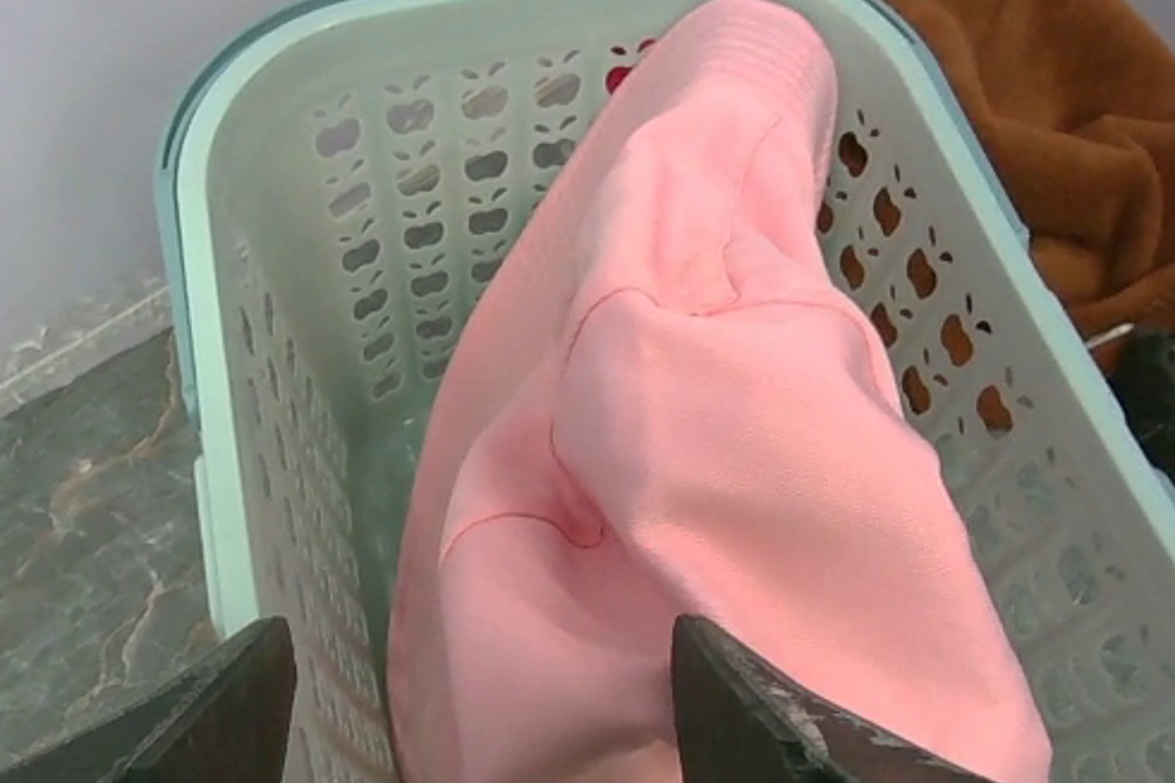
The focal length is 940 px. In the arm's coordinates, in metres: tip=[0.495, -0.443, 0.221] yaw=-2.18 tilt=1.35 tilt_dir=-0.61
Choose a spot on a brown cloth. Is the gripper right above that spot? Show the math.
Brown cloth: pixel (1113, 152)
Going straight down, the gripper lands at: (480, 680)
Gap right in the picture: about 0.252 m
Gap up in the picture: about 0.245 m
Picture right, in the arm's axes = (cos(yaw), sin(yaw)) = (cos(-2.18), sin(-2.18)) = (-0.572, -0.820)
Picture up, in the arm's axes = (-sin(yaw), cos(yaw)) = (0.820, -0.572)
Move = gap right * picture right + gap up * picture up = 0.252 * (-0.572, -0.820) + 0.245 * (0.820, -0.572) = (0.057, -0.347) m
Target = tip + move = (0.495, -0.443) + (0.057, -0.347) = (0.552, -0.790) m
Length of the move = sqrt(0.057^2 + (-0.347)^2) = 0.352 m
Lined up (within 0.02 m)? 0.352 >= 0.02, so no
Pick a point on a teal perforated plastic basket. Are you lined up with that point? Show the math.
Teal perforated plastic basket: pixel (360, 159)
Going straight down, the gripper lands at: (480, 680)
Gap right in the picture: about -0.036 m
Gap up in the picture: about 0.169 m
Picture right, in the arm's axes = (cos(yaw), sin(yaw)) = (cos(-2.18), sin(-2.18)) = (-0.572, -0.820)
Picture up, in the arm's axes = (-sin(yaw), cos(yaw)) = (0.820, -0.572)
Move = gap right * picture right + gap up * picture up = -0.036 * (-0.572, -0.820) + 0.169 * (0.820, -0.572) = (0.159, -0.067) m
Target = tip + move = (0.495, -0.443) + (0.159, -0.067) = (0.654, -0.510) m
Length of the move = sqrt(0.159^2 + (-0.067)^2) = 0.173 m
Lined up (within 0.02 m)? 0.173 >= 0.02, so no
